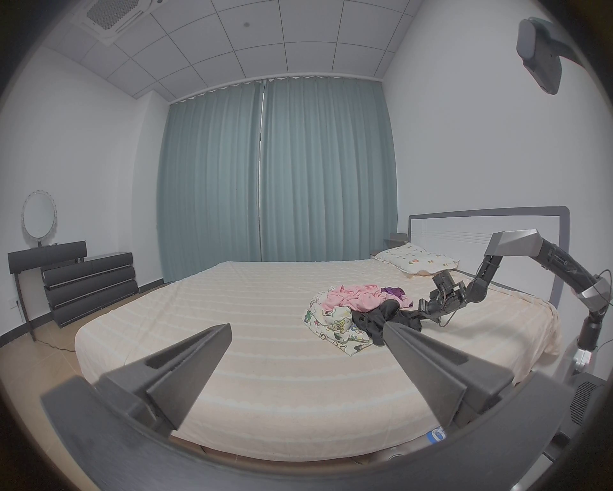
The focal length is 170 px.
In this image, the depth of the spot at 369,142 is roughly 180 centimetres.
In the depth comparison of the spot at 428,160 and the spot at 308,118, the closer one is the spot at 428,160.
Checking the spot at 396,258 against the spot at 204,266, the one with less depth is the spot at 396,258.
The spot at 369,142 lies at a distance from the spot at 428,160 of about 85 centimetres.
The spot at 386,153 is at a depth of 181 centimetres.
The spot at 340,128 is at a depth of 179 centimetres.
